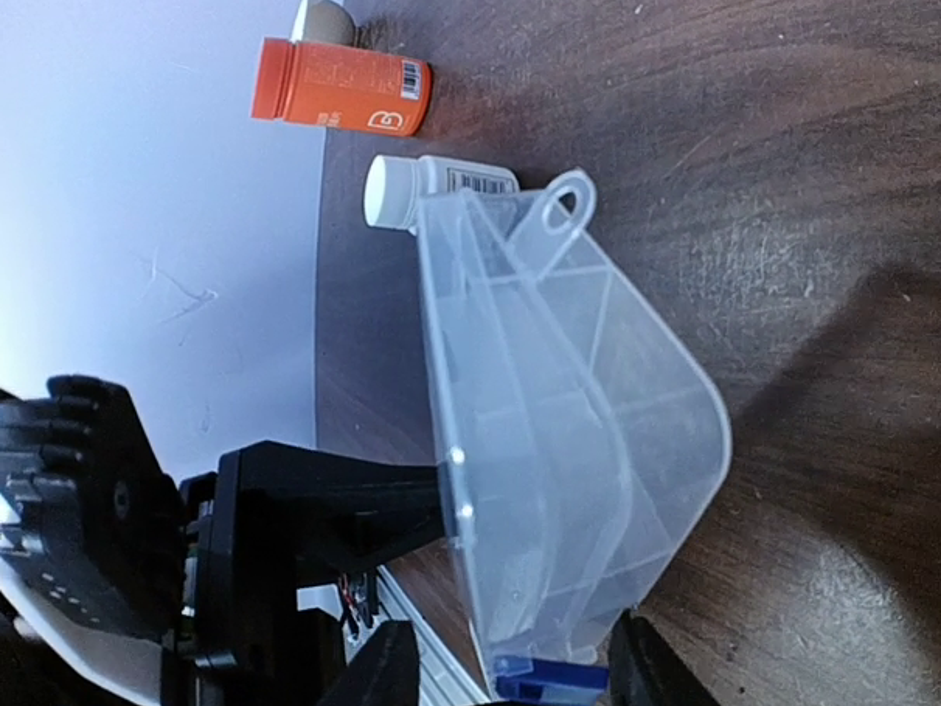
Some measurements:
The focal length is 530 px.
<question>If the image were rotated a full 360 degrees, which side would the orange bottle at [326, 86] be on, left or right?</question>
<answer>left</answer>
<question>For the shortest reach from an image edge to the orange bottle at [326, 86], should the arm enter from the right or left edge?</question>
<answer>left</answer>
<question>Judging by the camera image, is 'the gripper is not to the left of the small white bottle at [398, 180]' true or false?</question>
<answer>true</answer>
